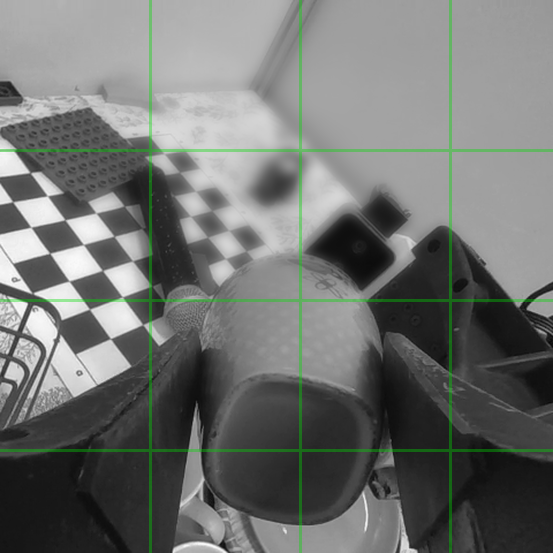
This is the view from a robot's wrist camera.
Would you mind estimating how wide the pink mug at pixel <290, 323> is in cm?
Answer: About 4.8 cm across.
